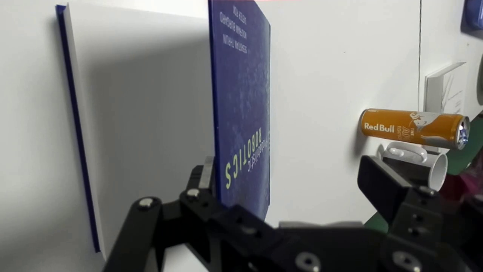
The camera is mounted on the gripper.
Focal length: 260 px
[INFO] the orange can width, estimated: 5 cm.
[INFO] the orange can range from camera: 42 cm.
